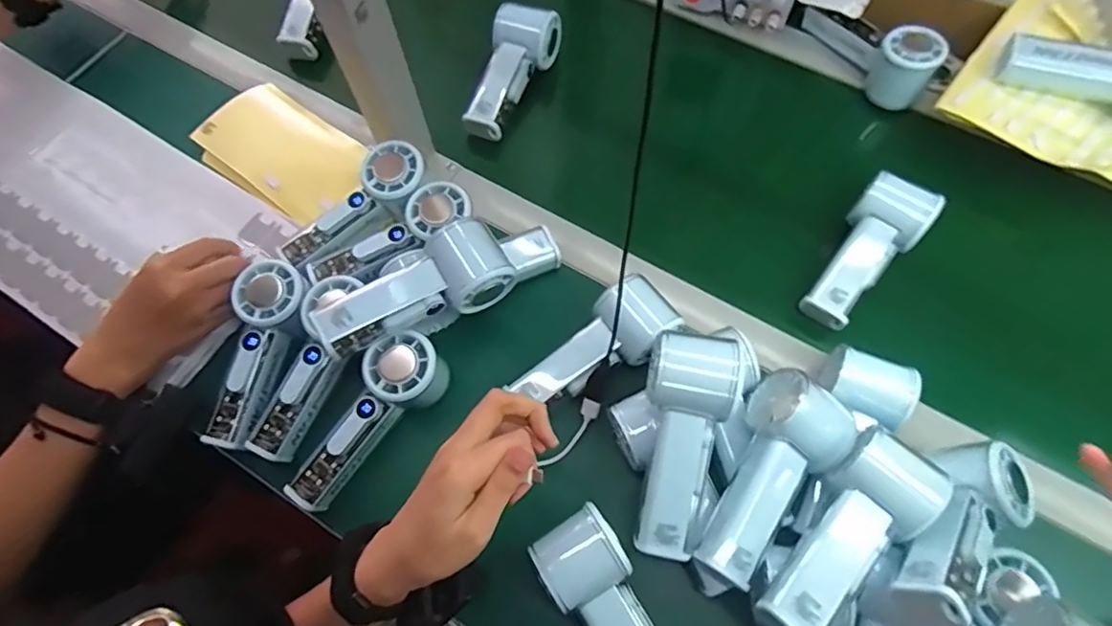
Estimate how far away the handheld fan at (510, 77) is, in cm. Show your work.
Opposite edges: (535, 7), (491, 141)
Actual size ≈ 14.5 cm
Size in the image = √((535 - 491)² + (141 - 7)²) = 141 px
Focal length ≈ 570 px
Distance = focal length × actual size / size in the image = 570 × 14.5 / 141 = 58.6 cm
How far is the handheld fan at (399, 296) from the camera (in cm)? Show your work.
Opposite edges: (328, 350), (499, 241)
Actual size ≈ 15.8 cm
Size in the image = √((499 - 328)² + (350 - 241)²) = 203 px
Distance = focal length × actual size / size in the image = 570 × 15.8 / 203 = 44.4 cm
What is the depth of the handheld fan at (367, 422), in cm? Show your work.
Opposite edges: (283, 491), (432, 344)
Actual size ≈ 16.5 cm
Size in the image = √((432 - 283)² + (491 - 344)²) = 209 px
Distance = focal length × actual size / size in the image = 570 × 16.5 / 209 = 45.0 cm
